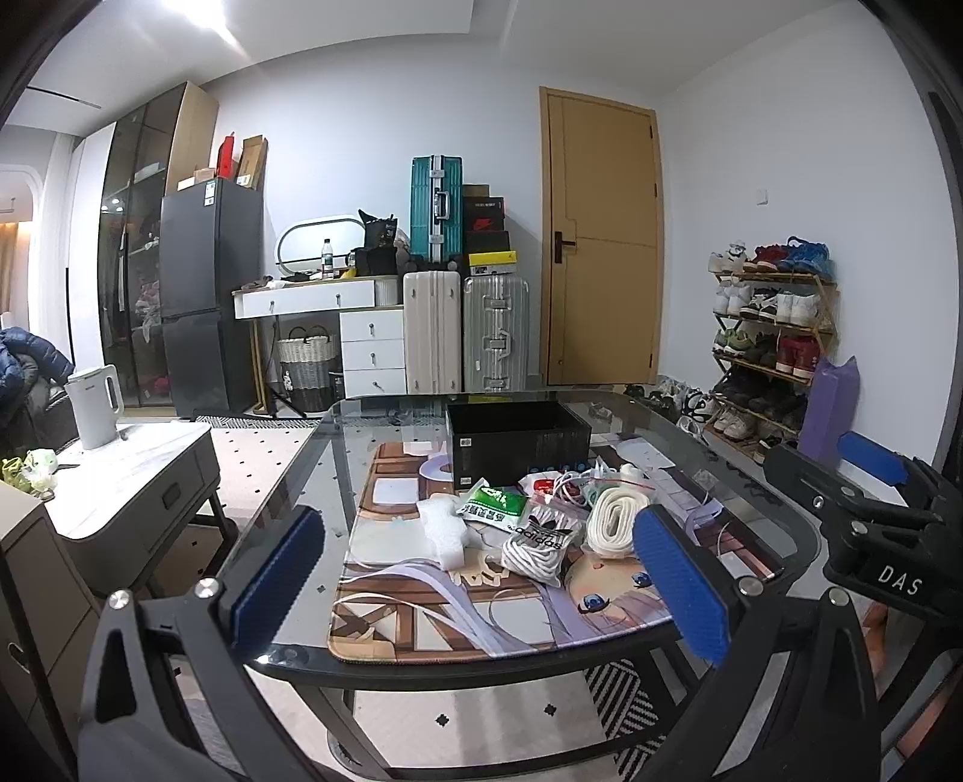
1. Which one is more in the foreground, the green-and-white packet at (492, 503) or the coiled white strap at (613, 516)? Return JSON.
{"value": "coiled white strap"}
2. Do you know how wide the open black box at (518, 437) is? [centimeters] Return JSON.
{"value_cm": 17.0}
3. Which of the open black box at (518, 437) and the anime desk mat at (422, 620) is at the greater distance from the camera? Return JSON.
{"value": "open black box"}
